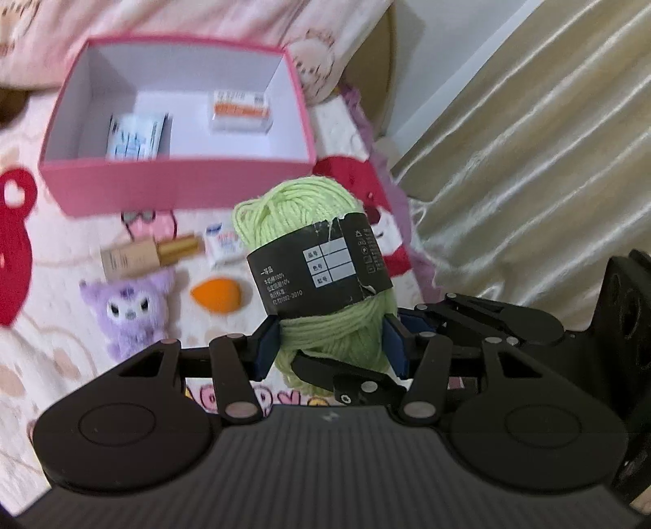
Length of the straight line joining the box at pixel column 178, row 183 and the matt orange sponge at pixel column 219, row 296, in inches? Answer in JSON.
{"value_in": 4.8}

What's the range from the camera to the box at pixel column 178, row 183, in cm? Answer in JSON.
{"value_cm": 26.9}

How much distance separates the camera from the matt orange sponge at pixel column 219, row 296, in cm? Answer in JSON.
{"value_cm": 28.8}

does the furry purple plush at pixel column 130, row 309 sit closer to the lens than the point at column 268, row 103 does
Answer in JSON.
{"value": true}

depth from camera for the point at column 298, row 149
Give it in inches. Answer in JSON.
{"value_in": 13.3}

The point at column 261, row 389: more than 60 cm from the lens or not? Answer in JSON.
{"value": false}

